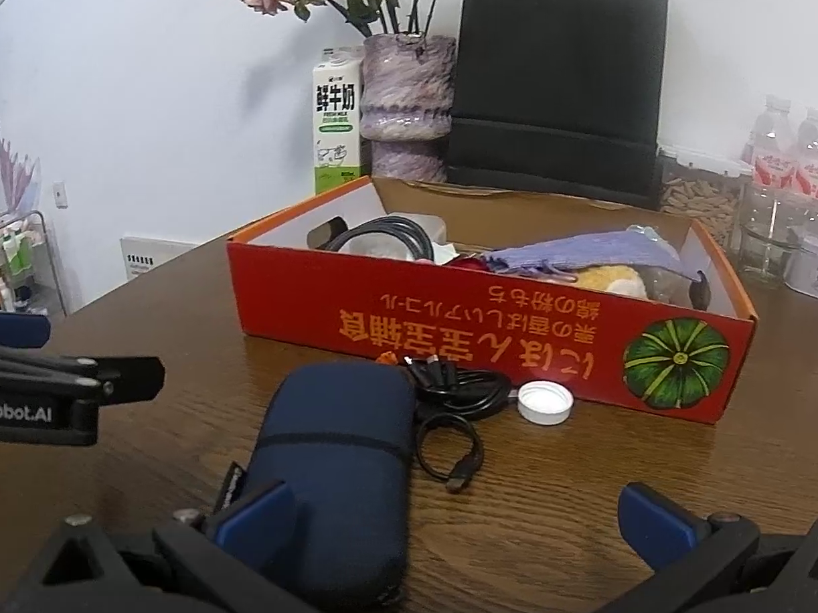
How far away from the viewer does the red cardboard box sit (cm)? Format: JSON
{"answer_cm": 27.6}
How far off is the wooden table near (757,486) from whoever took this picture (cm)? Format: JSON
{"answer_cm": 22.8}
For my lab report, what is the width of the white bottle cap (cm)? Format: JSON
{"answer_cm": 3.2}
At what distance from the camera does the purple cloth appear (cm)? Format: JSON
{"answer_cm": 30.9}
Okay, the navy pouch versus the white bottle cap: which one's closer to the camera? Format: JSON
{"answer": "navy pouch"}
